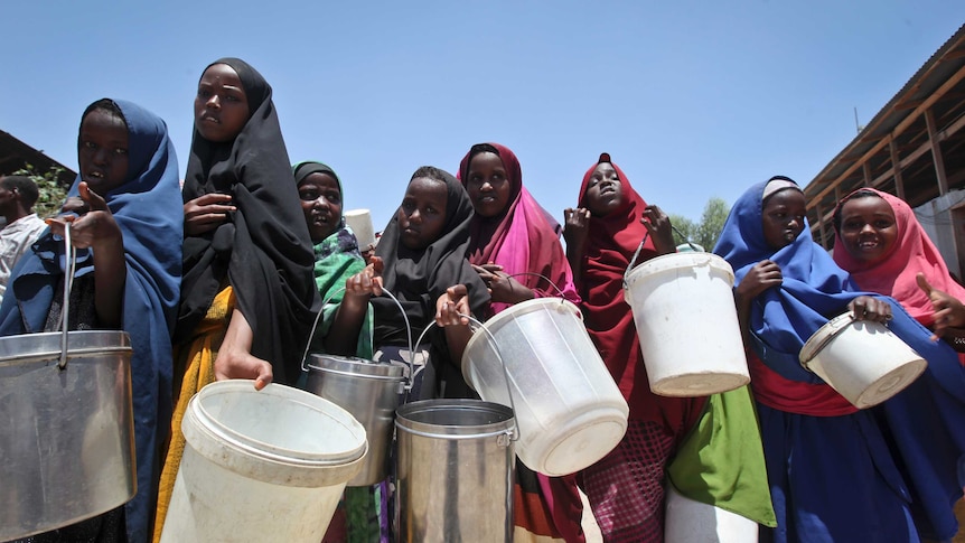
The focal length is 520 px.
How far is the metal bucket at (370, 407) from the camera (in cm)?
155.9
